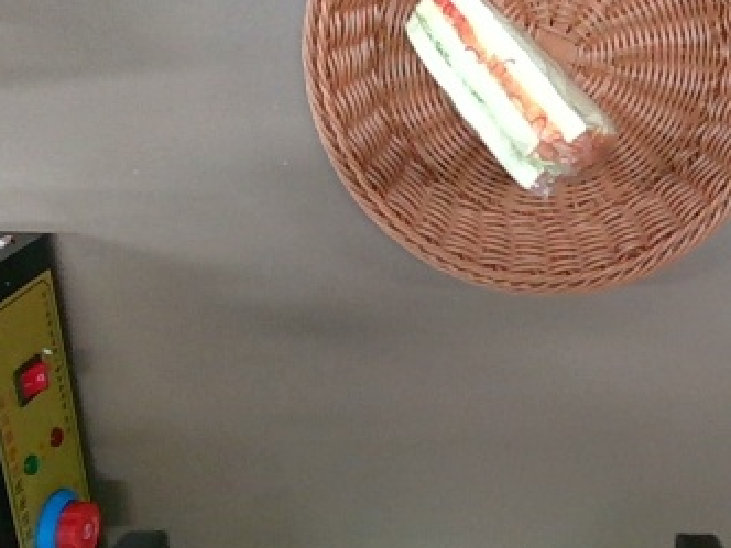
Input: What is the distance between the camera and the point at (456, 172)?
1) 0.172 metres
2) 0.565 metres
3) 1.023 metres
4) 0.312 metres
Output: 2
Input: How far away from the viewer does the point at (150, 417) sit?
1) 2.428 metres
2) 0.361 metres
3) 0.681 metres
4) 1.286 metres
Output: 3
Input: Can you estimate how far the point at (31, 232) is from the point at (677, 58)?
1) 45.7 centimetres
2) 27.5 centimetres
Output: 1
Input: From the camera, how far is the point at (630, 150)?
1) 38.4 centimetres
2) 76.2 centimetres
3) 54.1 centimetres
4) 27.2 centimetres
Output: 3
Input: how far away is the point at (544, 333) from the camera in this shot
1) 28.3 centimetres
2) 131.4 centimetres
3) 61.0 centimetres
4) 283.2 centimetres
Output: 3
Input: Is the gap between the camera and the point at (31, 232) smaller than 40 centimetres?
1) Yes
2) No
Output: 2
